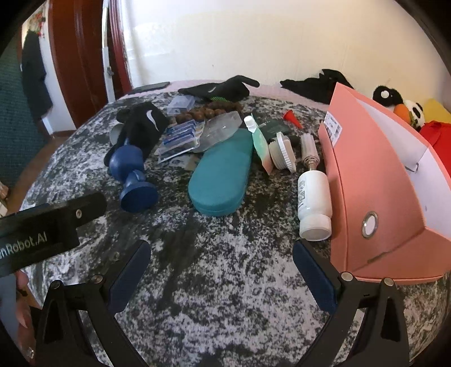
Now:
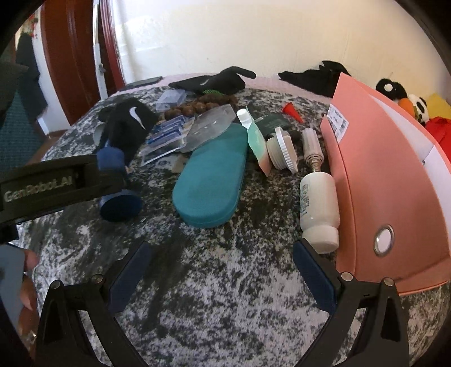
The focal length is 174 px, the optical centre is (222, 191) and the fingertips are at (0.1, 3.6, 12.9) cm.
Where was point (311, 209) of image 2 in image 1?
[307, 201]
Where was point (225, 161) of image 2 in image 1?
[233, 160]
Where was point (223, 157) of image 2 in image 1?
[231, 157]
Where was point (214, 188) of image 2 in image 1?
[224, 182]
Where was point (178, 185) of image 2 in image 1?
[192, 180]
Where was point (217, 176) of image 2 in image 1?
[226, 173]
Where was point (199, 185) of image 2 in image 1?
[212, 179]
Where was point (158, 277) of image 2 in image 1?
[173, 260]
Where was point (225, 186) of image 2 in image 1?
[233, 181]
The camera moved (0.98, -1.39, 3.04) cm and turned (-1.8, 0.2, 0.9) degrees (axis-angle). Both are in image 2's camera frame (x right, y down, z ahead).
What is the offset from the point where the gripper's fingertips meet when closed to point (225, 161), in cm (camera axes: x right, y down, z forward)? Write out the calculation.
In image 1: (233, 160)
Lens distortion: small
Without the rotation = (233, 160) rotated by (1.8, -0.2, -0.9) degrees = (232, 154)
Shift in x = 232 - 225 = 7 px, too small to triangulate
Depth by eye ≈ 19.2 cm
Right of the camera = (x - centre x) × depth / focal length = (225 - 222) × 19.2 / 174 = 0.3 cm
Down from the camera = (y - centre y) × depth / focal length = (161 - 191) × 19.2 / 174 = -3.3 cm
Offset = (right, down, depth) - fingertips = (0.3, -3.3, 19.2) - (0.1, 3.6, 12.9) = (0.2, -6.9, 6.3) cm
Between the fingers? no
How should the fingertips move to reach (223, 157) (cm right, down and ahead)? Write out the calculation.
In image 1: (231, 157)
Lens distortion: small
Without the rotation = (231, 157) rotated by (1.8, -0.2, -0.9) degrees = (230, 151)
Shift in x = 230 - 223 = 7 px, too small to triangulate
Depth by eye ≈ 19.5 cm
Right of the camera = (x - centre x) × depth / focal length = (223 - 222) × 19.5 / 174 = 0.1 cm
Down from the camera = (y - centre y) × depth / focal length = (157 - 191) × 19.5 / 174 = -3.8 cm
Offset = (right, down, depth) - fingertips = (0.1, -3.8, 19.5) - (0.1, 3.6, 12.9) = (0.0, -7.4, 6.6) cm
Between the fingers? no
